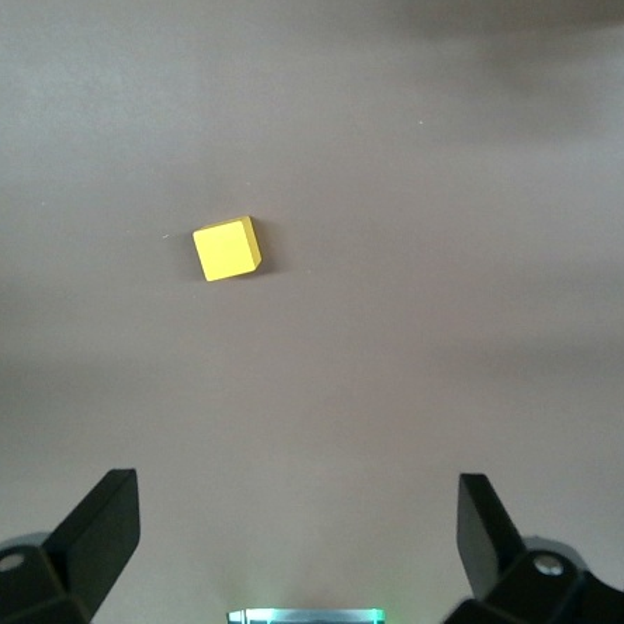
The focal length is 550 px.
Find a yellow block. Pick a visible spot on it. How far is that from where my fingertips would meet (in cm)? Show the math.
Where the fingertips would meet: at (303, 486), depth ≈ 16.4 cm
Yellow block: at (228, 249), depth ≈ 51.4 cm
Ahead = object depth - fingertip depth = 51.4 - 16.4 = 35.0 cm
Right of the fingertips ≈ -9.4 cm
Down from the fingertips ≈ -9.7 cm
Straight-line distance = √(ahead² + right² + down²) = √(35.0² + (-9.4)² + (-9.7)²) = 37.5 cm
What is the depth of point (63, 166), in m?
0.548
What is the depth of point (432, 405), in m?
0.603
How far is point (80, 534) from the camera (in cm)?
11.6
